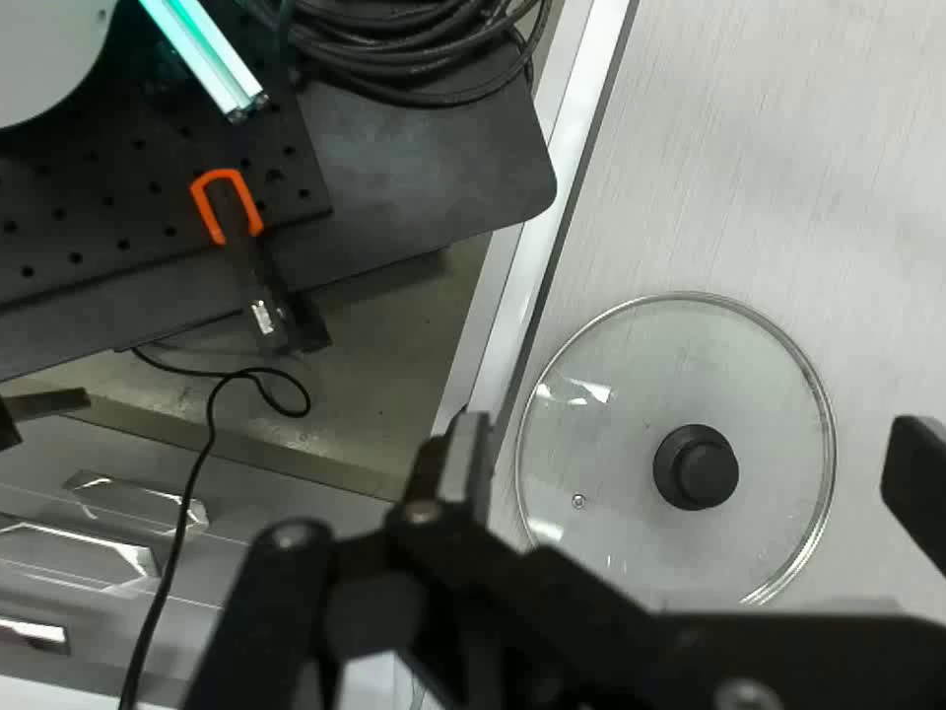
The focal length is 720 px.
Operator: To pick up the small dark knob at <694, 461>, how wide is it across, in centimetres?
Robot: 6.1 centimetres
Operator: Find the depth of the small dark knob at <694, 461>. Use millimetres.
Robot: 500 millimetres
